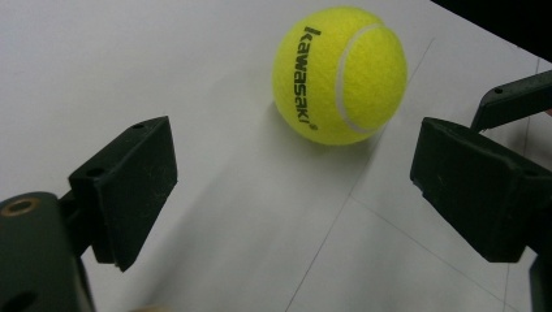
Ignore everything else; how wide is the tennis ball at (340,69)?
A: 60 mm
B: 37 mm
A
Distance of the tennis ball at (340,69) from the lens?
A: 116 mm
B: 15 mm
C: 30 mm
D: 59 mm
A
